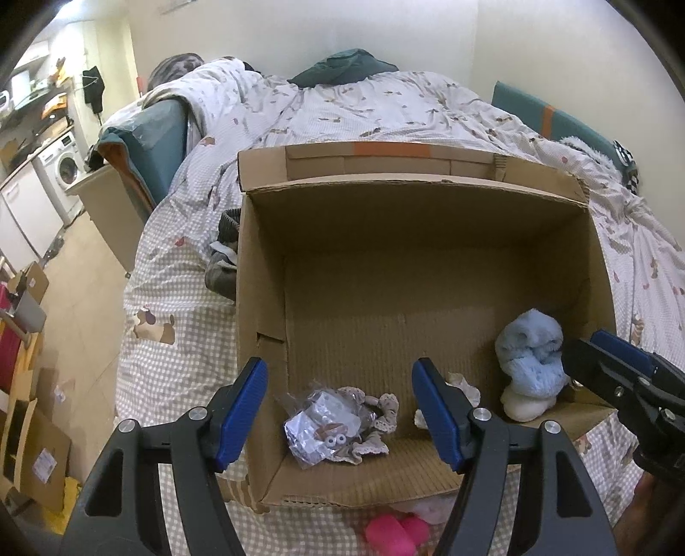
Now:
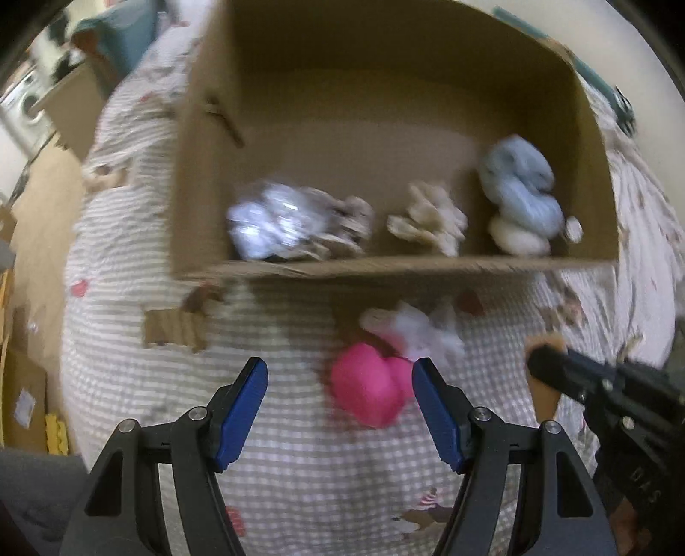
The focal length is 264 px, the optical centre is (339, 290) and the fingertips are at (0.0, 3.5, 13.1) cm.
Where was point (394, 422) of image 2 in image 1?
out of view
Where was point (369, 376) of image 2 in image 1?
[391, 539]
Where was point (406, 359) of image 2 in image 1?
[421, 520]
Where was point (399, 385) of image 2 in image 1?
[416, 542]
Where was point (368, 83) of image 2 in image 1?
[394, 266]
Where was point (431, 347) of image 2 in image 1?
[441, 513]
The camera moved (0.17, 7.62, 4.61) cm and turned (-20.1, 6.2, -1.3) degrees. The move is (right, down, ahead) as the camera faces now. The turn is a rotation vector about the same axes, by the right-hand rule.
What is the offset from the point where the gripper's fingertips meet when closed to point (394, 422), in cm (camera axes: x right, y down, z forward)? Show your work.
Match in image 1: out of view, so can't triangulate
Depth ≈ 14.0 cm
Right of the camera ≈ 3.3 cm
Down from the camera ≈ 7.8 cm
From the fingertips = (right, down, depth) - fingertips = (3.3, 7.8, 14.0) - (0.0, 3.5, 13.1) = (3.3, 4.3, 0.9) cm
Between the fingers? no
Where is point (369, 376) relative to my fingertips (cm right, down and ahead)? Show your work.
Match in image 1: (391, 539)
Lens distortion: too large to triangulate
Depth ≈ 12.5 cm
Right of the camera ≈ 1.5 cm
Down from the camera ≈ 4.2 cm
From the fingertips = (right, down, depth) - fingertips = (1.5, 4.2, 12.5) - (0.0, 3.5, 13.1) = (1.5, 0.7, -0.6) cm
Between the fingers? yes
